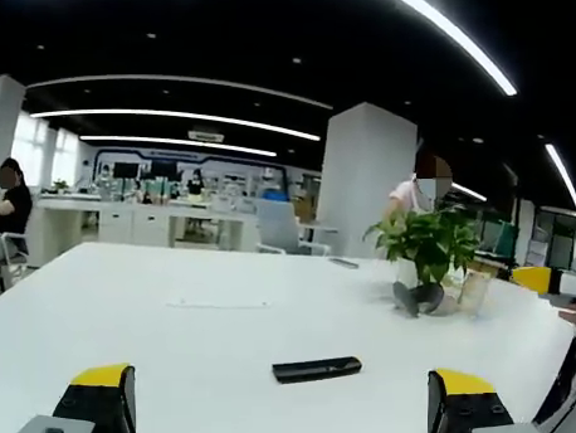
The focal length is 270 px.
[request] What depth does the camera see the potted plant at (432, 239) at? Give it in cm. No need to be exact.
[reply] 71
[request] the spot at (201, 316) or the desk at (58, 224) nearer to camera
[reply] spot at (201, 316)
[request] Less than 60 centimetres between the lens and the black remote control at (316, 368)?
[reply] yes
[request] From the camera's point of view, is the spot at (171, 287) more than 50 centimetres away?
[reply] yes
[request] How far is the white table at (121, 319) from me, looking through this camera? Give it in cm. No need to be exact.
[reply] 42
